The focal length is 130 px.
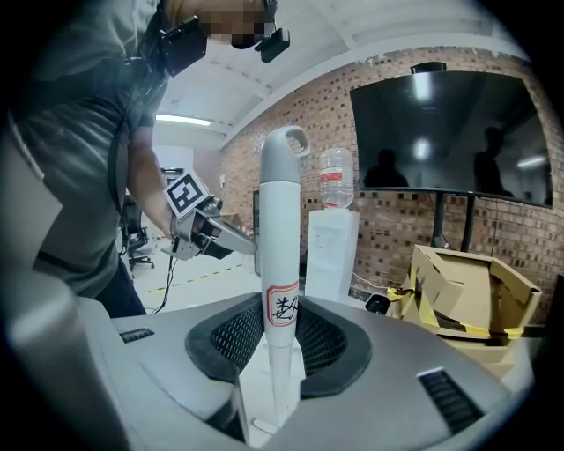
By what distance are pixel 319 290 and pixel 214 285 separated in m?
1.218

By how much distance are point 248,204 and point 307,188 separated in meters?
1.413

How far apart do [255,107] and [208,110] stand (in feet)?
3.801

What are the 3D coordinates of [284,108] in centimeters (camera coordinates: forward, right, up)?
(161.1, 3.9, 169.7)

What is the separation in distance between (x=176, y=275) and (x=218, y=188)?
122.01 inches

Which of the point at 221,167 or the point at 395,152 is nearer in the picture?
the point at 395,152

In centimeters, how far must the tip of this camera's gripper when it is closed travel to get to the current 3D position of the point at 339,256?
90.8

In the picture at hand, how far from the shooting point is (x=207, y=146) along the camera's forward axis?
331.6cm

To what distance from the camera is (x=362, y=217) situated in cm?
111.4

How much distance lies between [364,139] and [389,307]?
0.961m

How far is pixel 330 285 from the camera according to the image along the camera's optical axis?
95.5 centimetres

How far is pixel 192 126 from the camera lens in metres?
2.628

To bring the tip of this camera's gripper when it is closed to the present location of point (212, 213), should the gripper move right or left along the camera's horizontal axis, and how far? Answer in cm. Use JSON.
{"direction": "left", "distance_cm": 12.2}

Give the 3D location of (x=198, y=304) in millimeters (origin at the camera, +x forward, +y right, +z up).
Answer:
(1078, -829, -817)

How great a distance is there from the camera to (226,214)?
290.4cm

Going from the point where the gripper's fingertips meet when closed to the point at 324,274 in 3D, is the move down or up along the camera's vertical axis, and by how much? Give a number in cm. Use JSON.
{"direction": "down", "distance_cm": 35.7}

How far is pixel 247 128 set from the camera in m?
2.370

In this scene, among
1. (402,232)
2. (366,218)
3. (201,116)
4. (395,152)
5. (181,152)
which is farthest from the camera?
(181,152)

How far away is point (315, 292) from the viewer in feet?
3.523

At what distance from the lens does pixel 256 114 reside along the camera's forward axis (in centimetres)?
209.2

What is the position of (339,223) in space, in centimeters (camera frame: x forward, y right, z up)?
(86.4, 39.8, -0.3)

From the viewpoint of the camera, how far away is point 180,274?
1.554 metres

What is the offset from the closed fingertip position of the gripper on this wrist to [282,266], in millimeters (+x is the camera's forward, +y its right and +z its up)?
(-18, 8, 23)

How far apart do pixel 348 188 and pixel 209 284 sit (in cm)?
181.4

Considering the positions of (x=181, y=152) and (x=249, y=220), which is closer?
(x=249, y=220)

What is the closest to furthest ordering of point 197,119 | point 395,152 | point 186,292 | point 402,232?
point 395,152 < point 402,232 < point 186,292 < point 197,119

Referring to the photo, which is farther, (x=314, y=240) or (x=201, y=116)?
(x=201, y=116)
